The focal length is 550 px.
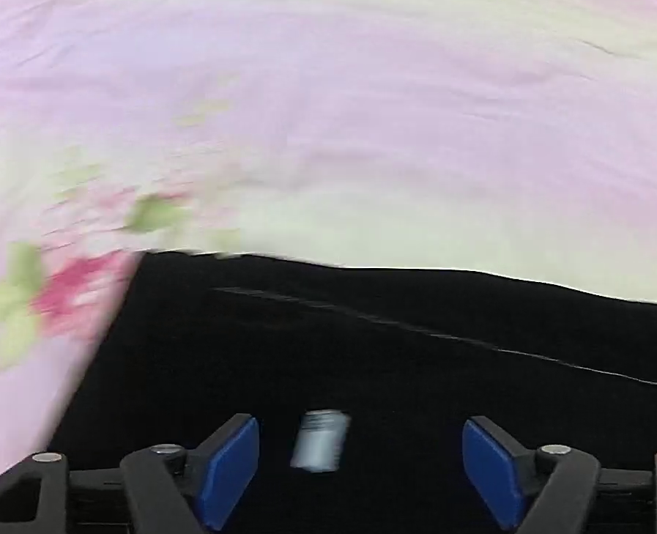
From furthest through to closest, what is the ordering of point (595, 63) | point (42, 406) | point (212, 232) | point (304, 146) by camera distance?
point (595, 63) > point (304, 146) > point (212, 232) > point (42, 406)

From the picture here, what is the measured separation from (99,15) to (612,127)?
59.0 centimetres

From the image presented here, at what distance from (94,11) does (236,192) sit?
1.213 ft

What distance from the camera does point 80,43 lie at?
508mm

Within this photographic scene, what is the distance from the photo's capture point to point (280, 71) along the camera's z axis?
0.492 metres

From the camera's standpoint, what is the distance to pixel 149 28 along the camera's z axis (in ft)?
1.745

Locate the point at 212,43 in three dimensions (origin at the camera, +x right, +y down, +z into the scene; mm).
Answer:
(-121, -231, 518)

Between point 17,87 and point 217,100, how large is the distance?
211mm

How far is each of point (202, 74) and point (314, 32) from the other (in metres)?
0.143

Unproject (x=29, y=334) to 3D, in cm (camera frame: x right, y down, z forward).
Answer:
(-18.9, 4.0, 30.2)

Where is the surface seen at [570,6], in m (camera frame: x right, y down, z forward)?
(0.339, -0.377, 0.654)

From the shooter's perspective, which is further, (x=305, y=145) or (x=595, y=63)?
(x=595, y=63)

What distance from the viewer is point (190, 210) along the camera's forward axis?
14.89 inches

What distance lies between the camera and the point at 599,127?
19.69 inches

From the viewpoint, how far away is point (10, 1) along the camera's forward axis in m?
0.543

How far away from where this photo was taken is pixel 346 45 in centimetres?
53.5

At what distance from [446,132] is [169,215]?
24.7cm

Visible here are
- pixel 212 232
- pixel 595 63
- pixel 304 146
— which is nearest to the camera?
pixel 212 232

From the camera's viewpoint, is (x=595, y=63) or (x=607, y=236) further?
(x=595, y=63)

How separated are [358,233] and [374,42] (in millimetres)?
276

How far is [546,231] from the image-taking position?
40.1cm

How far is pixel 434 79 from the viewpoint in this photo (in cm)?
51.3

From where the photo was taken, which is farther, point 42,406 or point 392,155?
point 392,155
